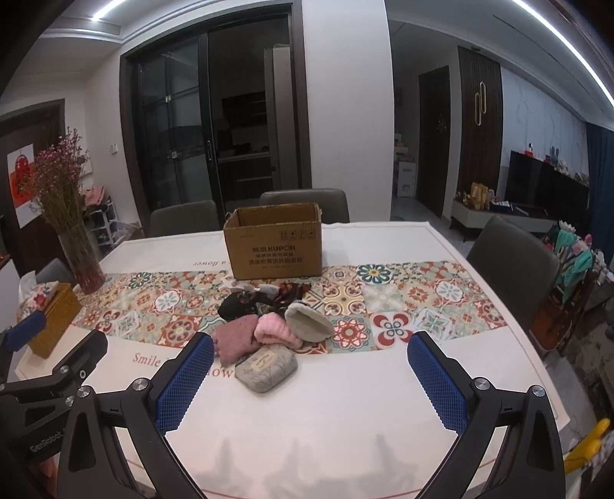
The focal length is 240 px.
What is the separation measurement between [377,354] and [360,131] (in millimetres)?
1468

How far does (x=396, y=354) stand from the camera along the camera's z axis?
383 mm

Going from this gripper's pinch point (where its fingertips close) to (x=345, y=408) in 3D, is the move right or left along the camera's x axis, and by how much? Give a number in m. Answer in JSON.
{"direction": "right", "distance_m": 0.051}

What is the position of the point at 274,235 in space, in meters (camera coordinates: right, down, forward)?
(-0.083, -0.065, 0.530)

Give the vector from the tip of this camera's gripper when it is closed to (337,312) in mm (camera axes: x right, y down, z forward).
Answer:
(54, 64, 357)

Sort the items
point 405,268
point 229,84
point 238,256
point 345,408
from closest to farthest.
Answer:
point 345,408 < point 238,256 < point 405,268 < point 229,84

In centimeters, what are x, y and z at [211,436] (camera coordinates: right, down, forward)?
(-14.8, 25.7, 26.2)

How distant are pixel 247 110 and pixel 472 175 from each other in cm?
325.7

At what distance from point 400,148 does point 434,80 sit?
52.89 inches

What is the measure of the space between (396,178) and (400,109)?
1.298m

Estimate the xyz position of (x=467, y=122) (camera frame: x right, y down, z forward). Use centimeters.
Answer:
(171.1, -155.6, 181.6)

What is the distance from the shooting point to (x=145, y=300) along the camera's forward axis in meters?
0.537

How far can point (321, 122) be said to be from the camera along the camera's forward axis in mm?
1363

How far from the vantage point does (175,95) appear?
125.5 centimetres

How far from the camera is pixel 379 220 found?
1734mm

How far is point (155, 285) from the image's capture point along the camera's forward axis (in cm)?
59.3

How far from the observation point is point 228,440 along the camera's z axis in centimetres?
25.9

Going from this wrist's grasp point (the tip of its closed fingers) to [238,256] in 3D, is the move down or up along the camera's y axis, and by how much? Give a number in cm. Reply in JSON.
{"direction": "up", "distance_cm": 5.7}

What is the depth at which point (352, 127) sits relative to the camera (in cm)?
137.6

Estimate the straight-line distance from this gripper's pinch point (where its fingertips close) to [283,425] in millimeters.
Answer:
256

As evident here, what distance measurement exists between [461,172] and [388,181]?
1367 millimetres

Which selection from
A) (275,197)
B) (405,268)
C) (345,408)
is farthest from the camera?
(275,197)

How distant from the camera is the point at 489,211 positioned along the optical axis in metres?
1.973

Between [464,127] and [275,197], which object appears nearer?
[275,197]

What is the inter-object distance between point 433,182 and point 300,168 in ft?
7.377

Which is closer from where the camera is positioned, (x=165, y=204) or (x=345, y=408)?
(x=345, y=408)

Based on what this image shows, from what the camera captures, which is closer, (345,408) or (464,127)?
(345,408)
